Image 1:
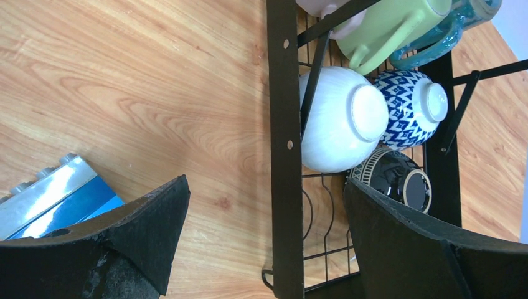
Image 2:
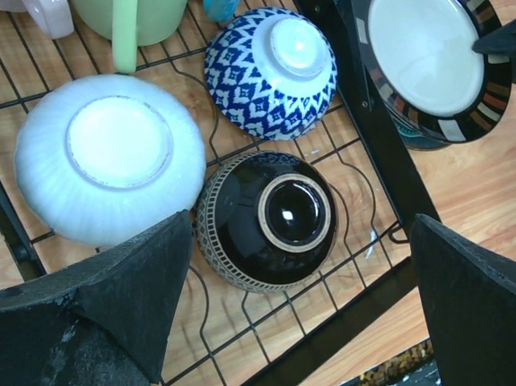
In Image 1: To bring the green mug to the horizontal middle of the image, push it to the left.
